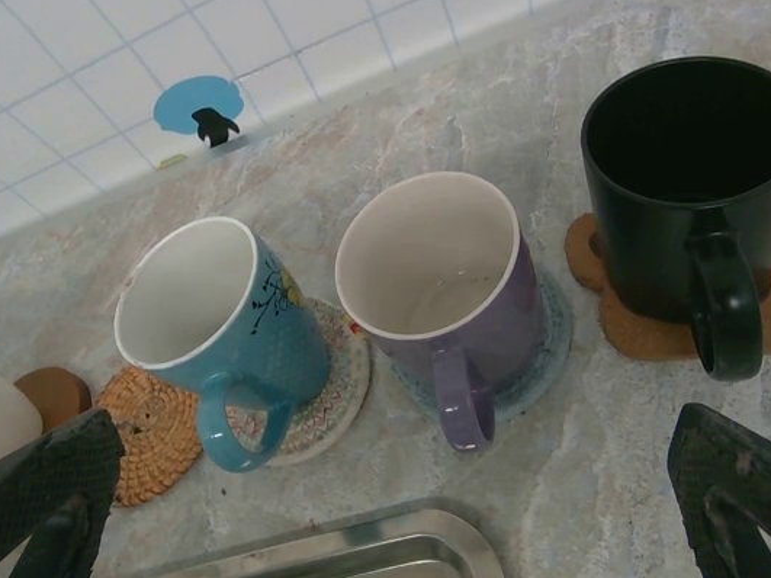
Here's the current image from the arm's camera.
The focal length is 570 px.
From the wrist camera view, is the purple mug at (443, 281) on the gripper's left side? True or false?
False
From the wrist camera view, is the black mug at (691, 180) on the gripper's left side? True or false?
False
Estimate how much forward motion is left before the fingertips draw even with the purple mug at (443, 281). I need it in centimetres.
21.2 centimetres
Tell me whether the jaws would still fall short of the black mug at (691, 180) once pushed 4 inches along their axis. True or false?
True
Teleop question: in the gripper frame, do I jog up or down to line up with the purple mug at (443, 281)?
Down
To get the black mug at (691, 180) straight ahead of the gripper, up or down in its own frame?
Down
